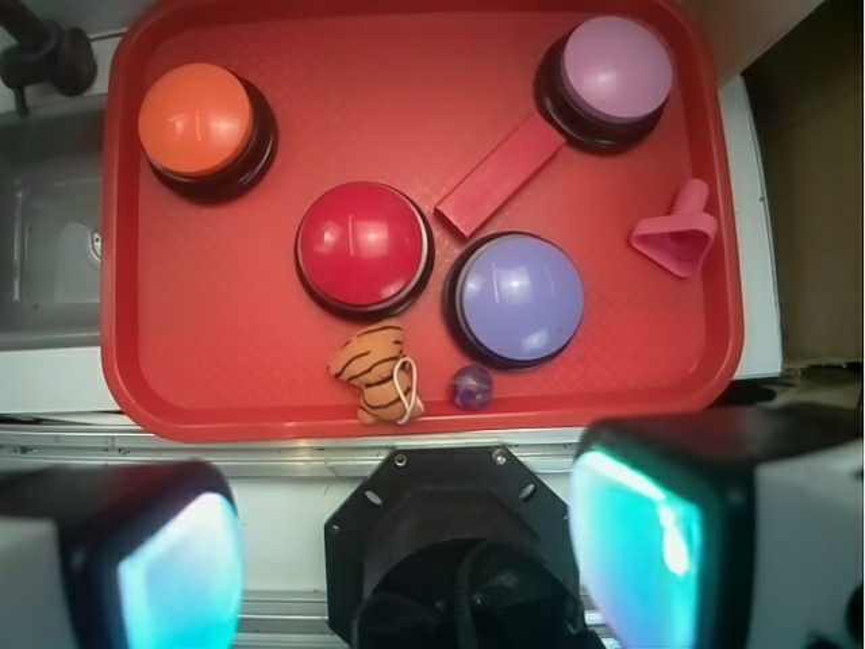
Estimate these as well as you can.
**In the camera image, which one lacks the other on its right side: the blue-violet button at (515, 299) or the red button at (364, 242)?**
the blue-violet button

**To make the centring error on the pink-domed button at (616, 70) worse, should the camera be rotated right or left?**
left

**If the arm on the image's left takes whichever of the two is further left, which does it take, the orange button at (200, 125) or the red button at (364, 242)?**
the orange button

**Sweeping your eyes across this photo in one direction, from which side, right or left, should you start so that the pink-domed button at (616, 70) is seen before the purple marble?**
right

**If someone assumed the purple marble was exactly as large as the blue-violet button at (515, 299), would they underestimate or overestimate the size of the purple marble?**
overestimate

